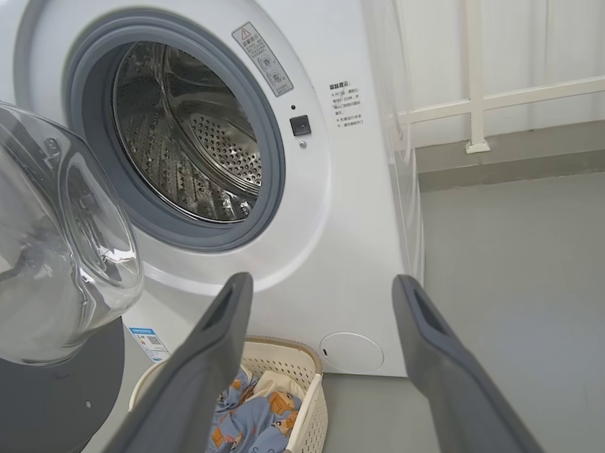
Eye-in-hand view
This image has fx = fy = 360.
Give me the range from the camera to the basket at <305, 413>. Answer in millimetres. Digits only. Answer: 432
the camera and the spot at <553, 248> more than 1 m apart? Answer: No
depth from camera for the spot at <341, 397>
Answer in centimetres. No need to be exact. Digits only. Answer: 60
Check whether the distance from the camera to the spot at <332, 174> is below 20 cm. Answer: No
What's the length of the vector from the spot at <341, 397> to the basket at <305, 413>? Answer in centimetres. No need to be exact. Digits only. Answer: 19
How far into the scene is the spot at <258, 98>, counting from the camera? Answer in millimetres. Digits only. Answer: 408
